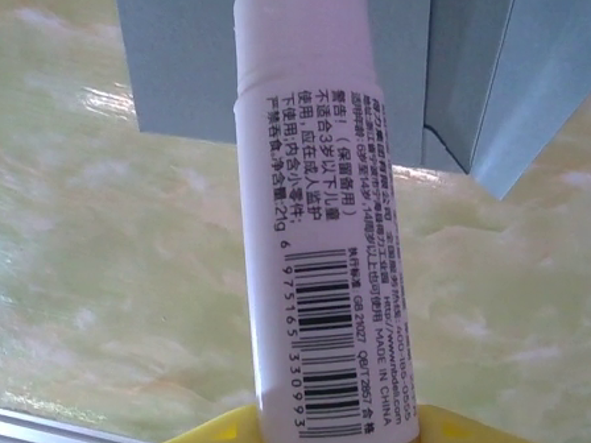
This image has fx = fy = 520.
Weighing the white glue stick near (x=317, y=244) against the spot at pixel (x=16, y=326) for camera distance, the nearer is the white glue stick near (x=317, y=244).
The spot at pixel (x=20, y=347) lies at a distance from the white glue stick near (x=317, y=244) of about 26.8 cm.
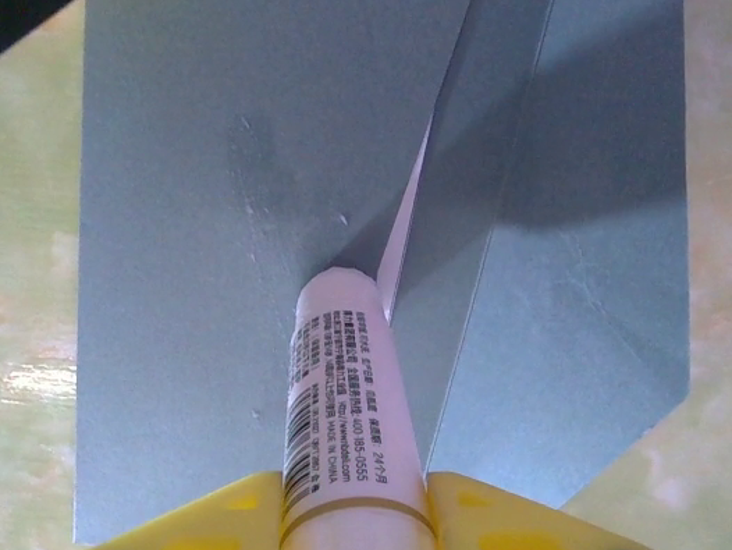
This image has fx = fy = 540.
Weighing the white glue stick near (x=343, y=386) against the envelope near (x=180, y=231) for camera distance, the nearer is the white glue stick.
The white glue stick near (x=343, y=386) lies at a distance from the spot at pixel (x=459, y=333) of about 6.7 cm.
